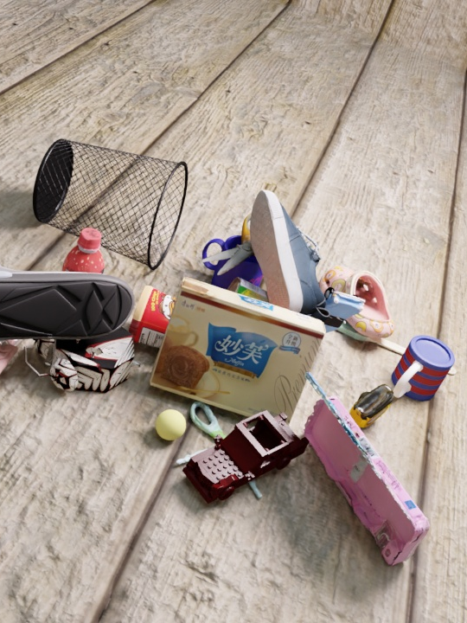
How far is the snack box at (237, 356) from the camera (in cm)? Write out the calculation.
Edge pixels: (168, 325), (310, 370)
Real size across the view ≈ 20.7 cm
Apparent size = √((310 − 168)² + (370 − 325)²) = 149 px
Focal length ≈ 790 px
Distance from the camera = focal length × real size / apparent size = 790 × 20.7 / 149 = 109.8 cm
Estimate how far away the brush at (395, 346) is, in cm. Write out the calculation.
Edge pixels: (340, 326), (455, 374)
Real size across the view ≈ 21.2 cm
Apparent size = √((455 − 340)² + (374 − 326)²) = 125 px
Distance from the camera = focal length × real size / apparent size = 790 × 21.2 / 125 = 134.0 cm
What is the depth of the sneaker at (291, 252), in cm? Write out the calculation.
Edge pixels: (266, 190), (306, 315)
Real size across the view ≈ 20.4 cm
Apparent size = √((306 − 266)² + (315 − 190)²) = 131 px
Distance from the camera = focal length × real size / apparent size = 790 × 20.4 / 131 = 123.0 cm
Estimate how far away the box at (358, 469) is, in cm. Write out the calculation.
Edge pixels: (306, 374), (419, 544)
Real size across the view ≈ 26.0 cm
Apparent size = √((419 − 306)² + (544 − 374)²) = 204 px
Distance from the camera = focal length × real size / apparent size = 790 × 26.0 / 204 = 100.7 cm
